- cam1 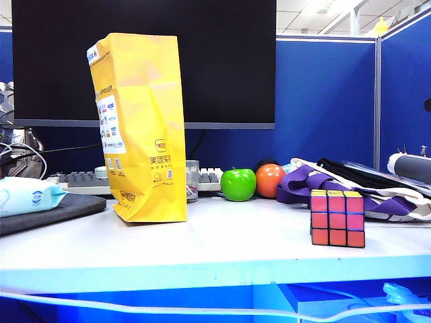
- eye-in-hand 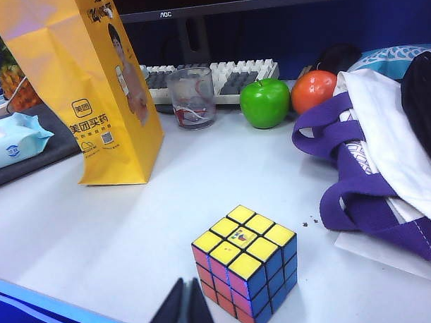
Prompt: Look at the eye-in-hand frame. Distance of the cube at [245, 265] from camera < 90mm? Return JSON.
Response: {"answer": false}

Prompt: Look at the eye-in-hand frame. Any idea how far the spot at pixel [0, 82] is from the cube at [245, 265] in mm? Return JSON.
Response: {"answer_mm": 743}

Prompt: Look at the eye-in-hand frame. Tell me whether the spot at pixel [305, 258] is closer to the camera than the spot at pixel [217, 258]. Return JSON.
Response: {"answer": false}

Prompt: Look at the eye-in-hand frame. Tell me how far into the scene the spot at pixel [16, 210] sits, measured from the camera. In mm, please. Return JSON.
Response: {"answer_mm": 428}

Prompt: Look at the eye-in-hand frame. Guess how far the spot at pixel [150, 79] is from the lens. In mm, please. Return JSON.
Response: {"answer_mm": 704}

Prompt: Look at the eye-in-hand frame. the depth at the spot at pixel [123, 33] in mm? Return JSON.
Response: {"answer_mm": 441}

